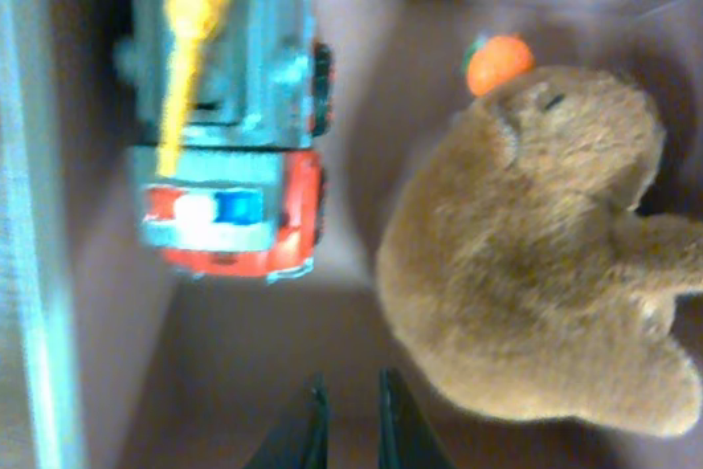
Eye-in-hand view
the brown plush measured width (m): 0.084
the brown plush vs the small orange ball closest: brown plush
